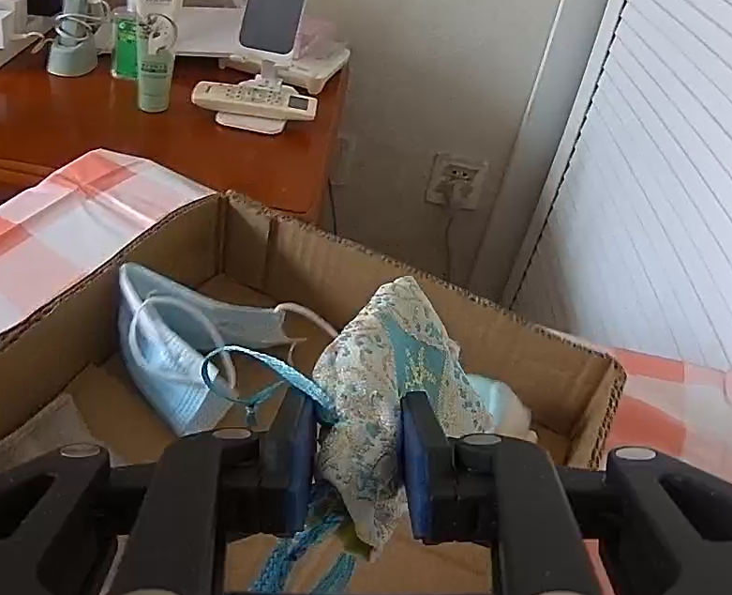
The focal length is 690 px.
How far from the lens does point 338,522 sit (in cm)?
13.4

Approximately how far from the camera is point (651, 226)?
686mm

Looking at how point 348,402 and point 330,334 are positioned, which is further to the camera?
point 330,334

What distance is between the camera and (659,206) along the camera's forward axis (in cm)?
66.9

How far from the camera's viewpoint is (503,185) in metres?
1.07

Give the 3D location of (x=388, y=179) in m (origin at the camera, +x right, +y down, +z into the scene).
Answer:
(0.036, -0.185, 1.095)

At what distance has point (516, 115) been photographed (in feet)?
3.31

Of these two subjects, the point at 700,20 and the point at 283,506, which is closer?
the point at 283,506

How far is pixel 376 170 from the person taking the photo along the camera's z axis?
3.554ft

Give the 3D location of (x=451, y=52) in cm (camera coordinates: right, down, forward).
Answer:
(12.3, -34.8, 95.2)

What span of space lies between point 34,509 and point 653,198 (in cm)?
71.5

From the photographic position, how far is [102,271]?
0.34m

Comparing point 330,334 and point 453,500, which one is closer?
point 453,500

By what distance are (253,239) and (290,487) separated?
0.33 metres

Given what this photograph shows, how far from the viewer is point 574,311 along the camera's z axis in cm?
86.7

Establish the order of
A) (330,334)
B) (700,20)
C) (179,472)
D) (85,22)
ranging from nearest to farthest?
(179,472) < (330,334) < (700,20) < (85,22)

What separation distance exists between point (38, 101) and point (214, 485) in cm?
75.5

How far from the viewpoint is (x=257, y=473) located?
0.315 ft

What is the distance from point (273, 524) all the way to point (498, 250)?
107.7 cm

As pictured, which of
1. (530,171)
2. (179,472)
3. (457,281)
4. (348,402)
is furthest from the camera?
(457,281)

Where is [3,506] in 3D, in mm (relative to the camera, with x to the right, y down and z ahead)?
(-44, 26, 75)

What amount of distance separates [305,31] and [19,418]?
640mm

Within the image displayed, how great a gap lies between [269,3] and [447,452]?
689mm
